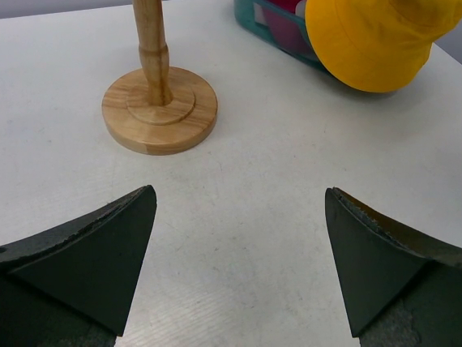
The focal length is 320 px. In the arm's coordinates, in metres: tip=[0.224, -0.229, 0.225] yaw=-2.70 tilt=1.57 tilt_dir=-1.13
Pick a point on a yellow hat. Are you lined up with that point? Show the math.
Yellow hat: at (375, 23)
Where the gripper would land if lowered vertically: (214, 306)
Gap right in the image ≈ 0.175 m
Gap up in the image ≈ 0.322 m
Image right, in the arm's axes = (cos(yaw), sin(yaw)) = (cos(-2.70), sin(-2.70)) = (-0.904, -0.427)
Image up, in the arm's axes = (-sin(yaw), cos(yaw)) = (0.427, -0.904)
Move = gap right × image right + gap up × image up = 0.175 × (-0.904, -0.427) + 0.322 × (0.427, -0.904) = (-0.021, -0.366) m
New position = tip + move = (0.224, -0.229) + (-0.021, -0.366) = (0.203, -0.595) m
Distance to move = √((-0.021)² + (-0.366)²) = 0.367 m
Lined up (within 0.02 m)? 0.367 ≥ 0.02, so no
